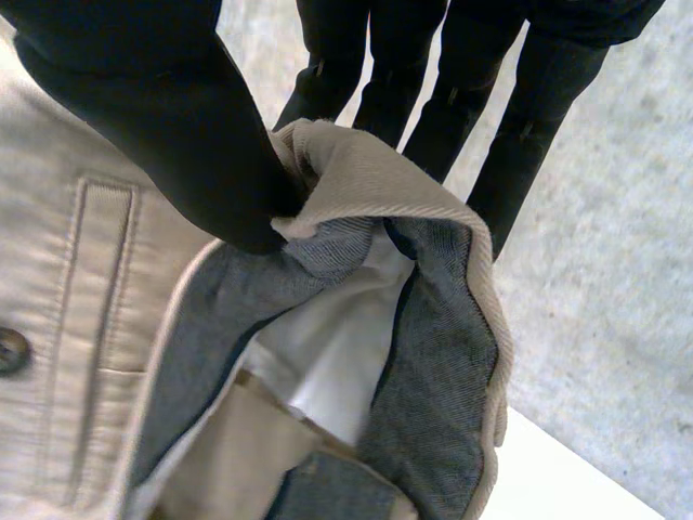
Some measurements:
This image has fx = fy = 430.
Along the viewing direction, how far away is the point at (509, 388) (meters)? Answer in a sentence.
In this image, the depth of the point at (509, 388) is roughly 0.585 m.
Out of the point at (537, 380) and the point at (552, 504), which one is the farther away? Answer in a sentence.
Checking the point at (537, 380) against the point at (552, 504), the farther from the camera turns out to be the point at (537, 380).
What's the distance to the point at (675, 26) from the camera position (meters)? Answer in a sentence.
The distance between the camera and the point at (675, 26) comes out to 0.440 m.
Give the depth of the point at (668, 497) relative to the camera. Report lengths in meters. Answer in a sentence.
From the viewpoint of this photo, the point at (668, 497) is 0.490 m away.
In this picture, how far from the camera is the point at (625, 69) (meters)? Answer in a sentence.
The distance between the camera and the point at (625, 69) comes out to 0.468 m.
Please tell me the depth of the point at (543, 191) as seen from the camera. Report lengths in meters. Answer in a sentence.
The distance between the camera and the point at (543, 191) comes out to 0.531 m.
